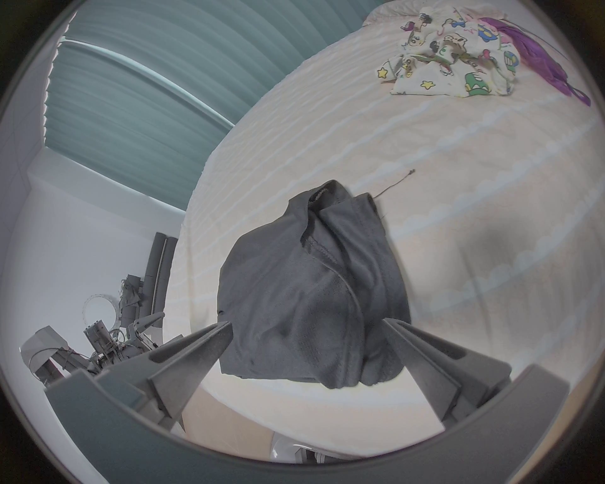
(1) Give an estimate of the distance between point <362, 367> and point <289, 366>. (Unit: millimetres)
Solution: 75 mm
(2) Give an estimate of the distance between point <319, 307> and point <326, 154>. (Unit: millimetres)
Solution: 236 mm
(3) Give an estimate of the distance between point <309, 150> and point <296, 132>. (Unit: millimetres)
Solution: 112 mm
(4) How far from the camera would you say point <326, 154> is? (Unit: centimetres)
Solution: 25.5 cm
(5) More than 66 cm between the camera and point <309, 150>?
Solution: No
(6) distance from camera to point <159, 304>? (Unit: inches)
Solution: 59.3 in
